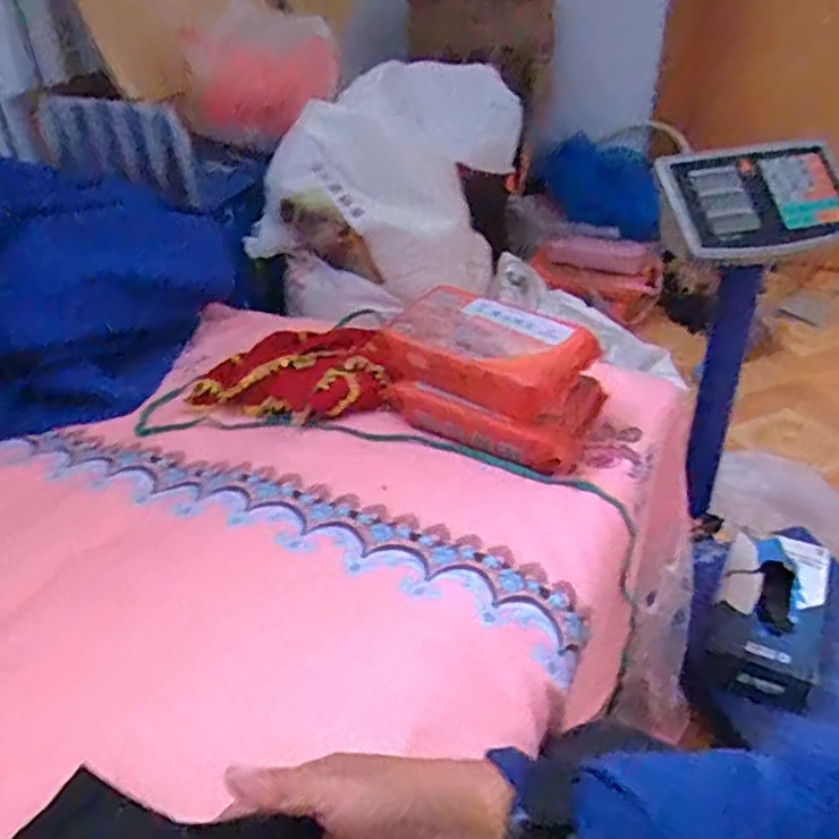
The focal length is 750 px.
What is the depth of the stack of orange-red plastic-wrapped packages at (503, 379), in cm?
74.7
